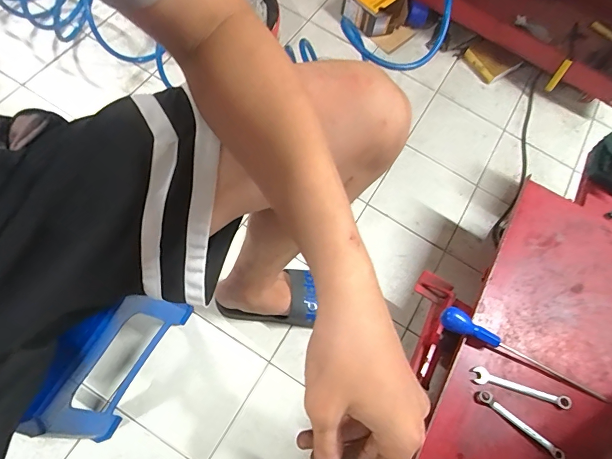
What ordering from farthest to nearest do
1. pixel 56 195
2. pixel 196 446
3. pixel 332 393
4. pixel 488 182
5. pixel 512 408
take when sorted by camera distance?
pixel 488 182 > pixel 196 446 > pixel 512 408 > pixel 56 195 > pixel 332 393

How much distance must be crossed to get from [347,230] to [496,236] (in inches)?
28.24

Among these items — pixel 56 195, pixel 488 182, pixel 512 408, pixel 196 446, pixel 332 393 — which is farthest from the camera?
pixel 488 182

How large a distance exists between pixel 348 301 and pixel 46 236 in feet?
0.920

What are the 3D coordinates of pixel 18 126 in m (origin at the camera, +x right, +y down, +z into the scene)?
(-0.279, -0.100, 0.373)

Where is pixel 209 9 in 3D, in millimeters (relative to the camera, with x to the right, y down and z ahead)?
(-69, -158, 277)

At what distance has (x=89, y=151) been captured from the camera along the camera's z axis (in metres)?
0.356

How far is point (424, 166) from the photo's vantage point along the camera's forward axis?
0.897 metres

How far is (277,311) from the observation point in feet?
2.244

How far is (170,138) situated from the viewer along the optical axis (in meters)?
0.342

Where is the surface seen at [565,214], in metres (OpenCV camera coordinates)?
(0.448, -0.026, 0.665)

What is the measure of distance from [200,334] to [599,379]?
2.141 ft

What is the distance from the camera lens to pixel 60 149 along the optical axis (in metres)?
0.362

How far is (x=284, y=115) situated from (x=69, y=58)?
2.844 feet

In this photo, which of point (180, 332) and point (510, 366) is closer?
point (510, 366)

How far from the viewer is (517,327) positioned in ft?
1.966

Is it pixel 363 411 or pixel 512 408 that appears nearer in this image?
pixel 363 411

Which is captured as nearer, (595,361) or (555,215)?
(595,361)

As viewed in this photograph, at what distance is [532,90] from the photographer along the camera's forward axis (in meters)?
0.972

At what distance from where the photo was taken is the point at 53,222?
341 mm

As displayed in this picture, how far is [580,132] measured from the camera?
951 mm

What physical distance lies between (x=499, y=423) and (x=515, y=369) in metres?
0.082

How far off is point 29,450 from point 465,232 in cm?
89.4
